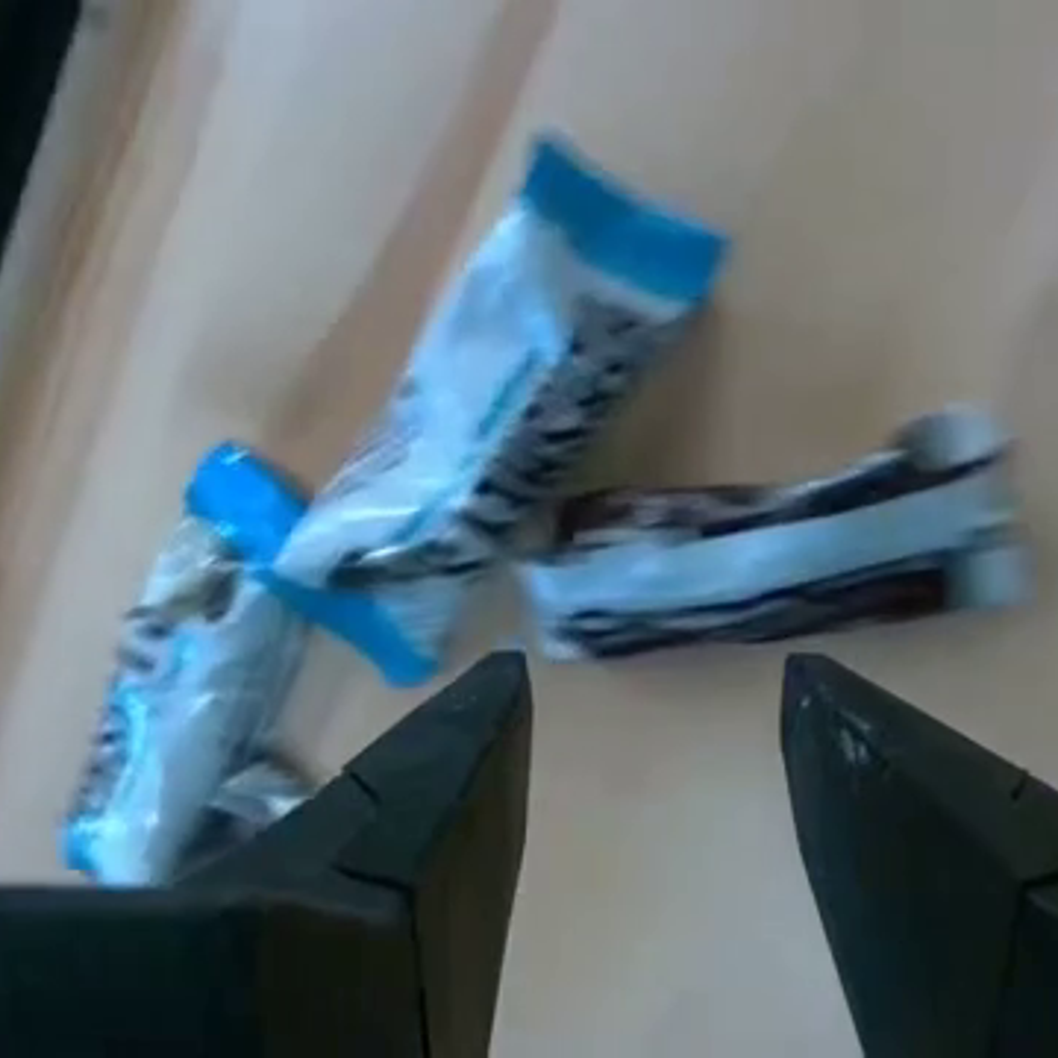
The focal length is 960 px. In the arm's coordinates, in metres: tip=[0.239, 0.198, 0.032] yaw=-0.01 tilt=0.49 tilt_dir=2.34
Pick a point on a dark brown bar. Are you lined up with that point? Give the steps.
Dark brown bar: at (765, 556)
Spot straight below the gripper: (731, 661)
Gap right in the picture ≈ 0.007 m
Gap up in the picture ≈ 0.016 m
Picture right, in the arm's axes = (cos(yaw), sin(yaw)) = (cos(-0.01), sin(-0.01)) = (1.000, -0.010)
Picture up, in the arm's axes = (-sin(yaw), cos(yaw)) = (0.010, 1.000)
Move = gap right × picture right + gap up × picture up = 0.007 × (1.000, -0.010) + 0.016 × (0.010, 1.000) = (0.007, 0.016) m
New position = tip + move = (0.239, 0.198) + (0.007, 0.016) = (0.246, 0.214) m
Length of the move = √(0.007² + 0.016²) = 0.017 m
Lined up (within 0.02 m)? 0.017 < 0.02, so yes
